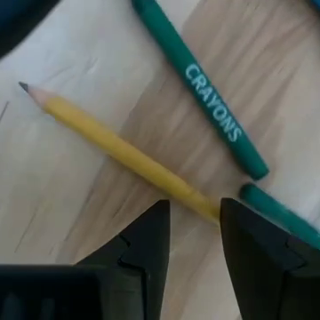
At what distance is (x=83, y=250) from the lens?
0.111m

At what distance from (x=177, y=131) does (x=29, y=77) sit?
0.055 m

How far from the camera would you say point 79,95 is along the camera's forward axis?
10.3 centimetres

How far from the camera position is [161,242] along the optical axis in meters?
0.078

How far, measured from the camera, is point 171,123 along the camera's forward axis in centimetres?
10.9

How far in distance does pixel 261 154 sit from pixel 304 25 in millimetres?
53

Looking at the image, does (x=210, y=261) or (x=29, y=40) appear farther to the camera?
(x=210, y=261)

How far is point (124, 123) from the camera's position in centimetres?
10.7

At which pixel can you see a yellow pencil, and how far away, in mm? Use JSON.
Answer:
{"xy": [115, 147], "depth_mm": 104}

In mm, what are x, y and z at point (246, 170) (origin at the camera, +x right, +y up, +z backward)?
(34, -4, -112)

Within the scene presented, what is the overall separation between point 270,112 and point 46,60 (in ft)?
0.281

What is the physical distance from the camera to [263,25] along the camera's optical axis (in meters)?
0.109

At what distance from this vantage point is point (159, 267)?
0.075 meters

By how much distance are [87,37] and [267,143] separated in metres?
0.079

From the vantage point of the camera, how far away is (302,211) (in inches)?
4.81

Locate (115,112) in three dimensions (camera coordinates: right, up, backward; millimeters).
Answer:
(-16, 17, -106)
